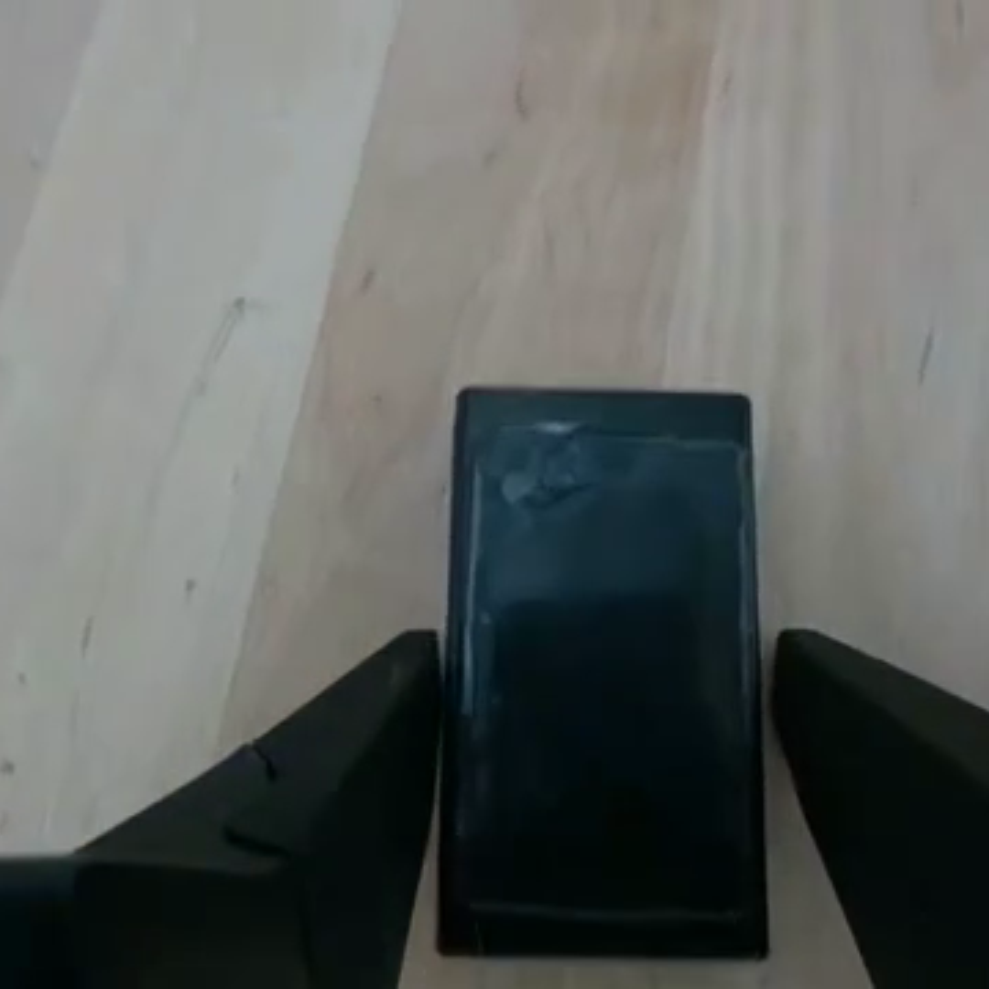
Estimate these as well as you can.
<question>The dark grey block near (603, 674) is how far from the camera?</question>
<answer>9.4 centimetres</answer>
